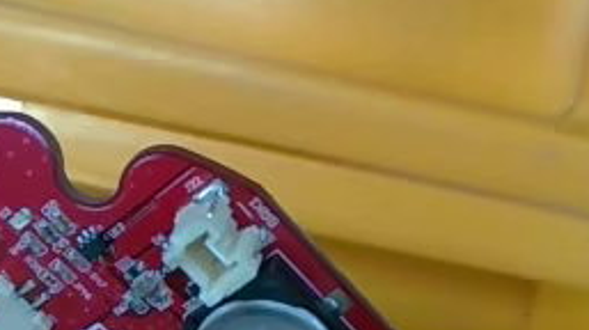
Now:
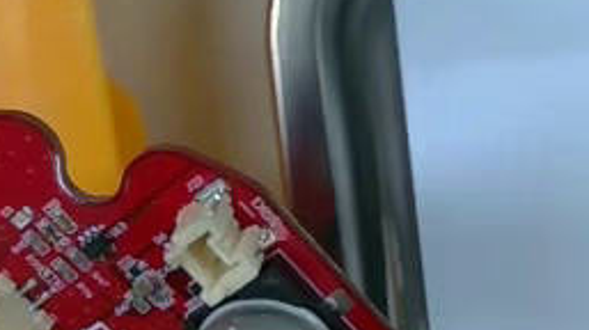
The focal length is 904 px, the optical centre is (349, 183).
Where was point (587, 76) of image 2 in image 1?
out of view
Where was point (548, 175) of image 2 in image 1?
out of view
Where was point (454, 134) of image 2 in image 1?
out of view
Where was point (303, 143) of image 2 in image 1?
out of view
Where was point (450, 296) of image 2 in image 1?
out of view
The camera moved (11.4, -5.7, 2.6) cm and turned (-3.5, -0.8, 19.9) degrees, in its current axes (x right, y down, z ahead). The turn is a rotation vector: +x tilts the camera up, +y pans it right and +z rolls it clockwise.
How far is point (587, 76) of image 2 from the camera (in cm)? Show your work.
In image 1: out of view, so can't triangulate
Estimated depth ≈ 22.3 cm
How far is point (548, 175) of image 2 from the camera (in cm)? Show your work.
In image 1: out of view, so can't triangulate
Estimated depth ≈ 22.5 cm
